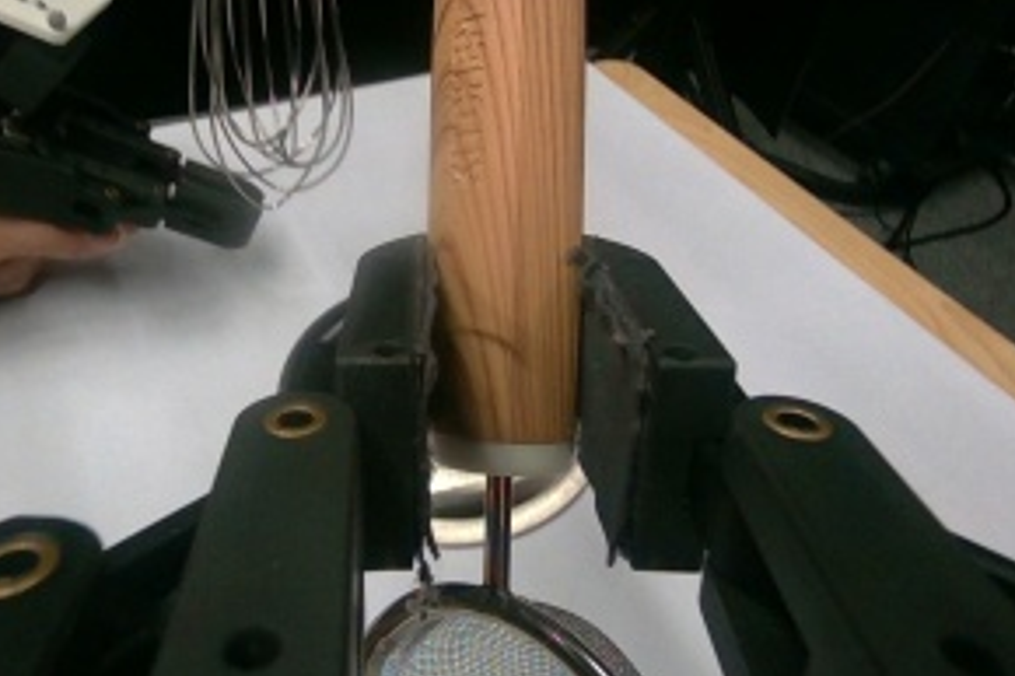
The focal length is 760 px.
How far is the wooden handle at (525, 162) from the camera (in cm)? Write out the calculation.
Physical size ≈ 2.1 cm
Edge pixels: (432, 162), (582, 162)
Size in the image = 582 - 432 = 150 px
Depth = focal length × physical size / size in the image = 760 × 2.1 / 150 = 10.6 cm
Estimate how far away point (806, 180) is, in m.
1.50
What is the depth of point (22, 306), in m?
0.37
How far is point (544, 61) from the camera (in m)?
0.10
